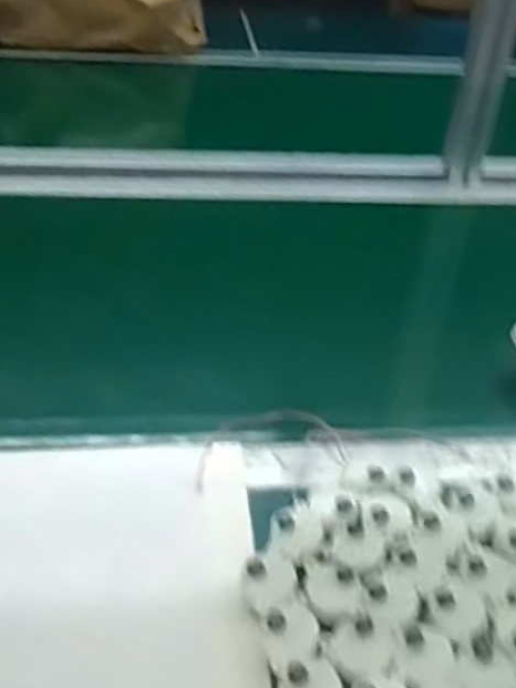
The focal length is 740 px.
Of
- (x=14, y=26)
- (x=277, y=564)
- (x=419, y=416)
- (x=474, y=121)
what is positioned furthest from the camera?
(x=14, y=26)

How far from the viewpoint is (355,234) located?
0.93 meters

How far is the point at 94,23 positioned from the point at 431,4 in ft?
5.72

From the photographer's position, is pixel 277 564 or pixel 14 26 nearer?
pixel 277 564

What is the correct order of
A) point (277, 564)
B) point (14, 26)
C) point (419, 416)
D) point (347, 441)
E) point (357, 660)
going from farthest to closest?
point (14, 26) → point (419, 416) → point (347, 441) → point (277, 564) → point (357, 660)

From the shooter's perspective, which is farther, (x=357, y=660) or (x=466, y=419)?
(x=466, y=419)

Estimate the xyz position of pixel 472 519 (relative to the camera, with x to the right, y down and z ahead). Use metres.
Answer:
(0.136, 0.110, 0.482)

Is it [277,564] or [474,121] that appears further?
[474,121]

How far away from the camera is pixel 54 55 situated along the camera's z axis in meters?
1.20

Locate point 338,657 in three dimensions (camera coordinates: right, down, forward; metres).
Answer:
(0.042, 0.164, 0.407)

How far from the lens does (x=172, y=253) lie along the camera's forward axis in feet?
2.76

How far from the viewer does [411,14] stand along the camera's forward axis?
2595 millimetres

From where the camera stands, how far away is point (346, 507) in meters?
0.48

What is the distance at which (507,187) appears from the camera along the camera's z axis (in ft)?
3.00

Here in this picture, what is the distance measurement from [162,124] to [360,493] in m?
1.01

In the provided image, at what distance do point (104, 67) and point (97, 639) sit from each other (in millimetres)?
1035

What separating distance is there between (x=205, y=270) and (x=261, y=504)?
16.37 inches

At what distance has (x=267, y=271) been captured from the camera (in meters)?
0.91

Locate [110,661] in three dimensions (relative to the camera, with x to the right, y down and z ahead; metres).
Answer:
(-0.080, 0.171, 0.420)

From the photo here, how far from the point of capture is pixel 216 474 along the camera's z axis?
527 millimetres

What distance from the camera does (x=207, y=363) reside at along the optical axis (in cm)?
89.4

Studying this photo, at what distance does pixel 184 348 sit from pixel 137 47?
610 mm

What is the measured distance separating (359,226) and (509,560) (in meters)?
0.55
